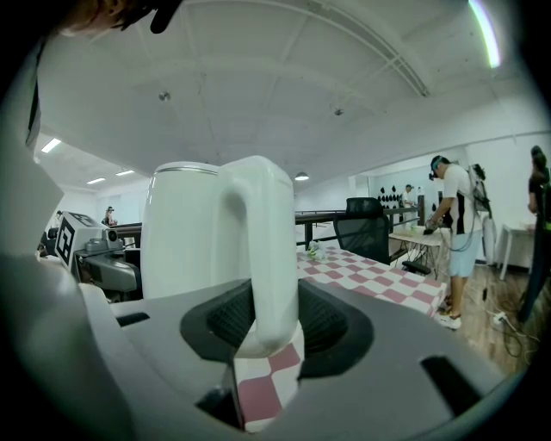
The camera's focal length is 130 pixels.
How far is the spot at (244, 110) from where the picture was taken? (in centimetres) 253.8
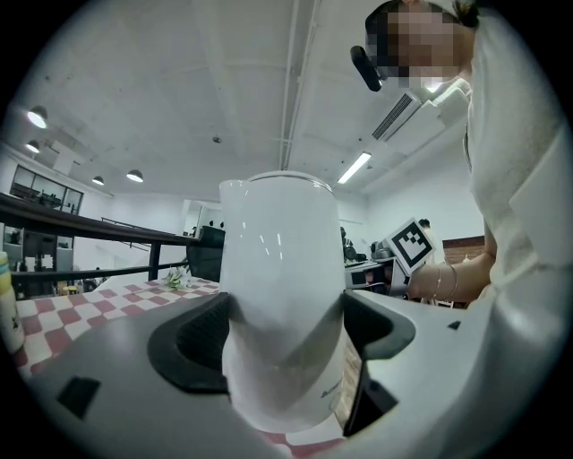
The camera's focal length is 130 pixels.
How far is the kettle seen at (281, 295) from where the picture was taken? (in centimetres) 6.8
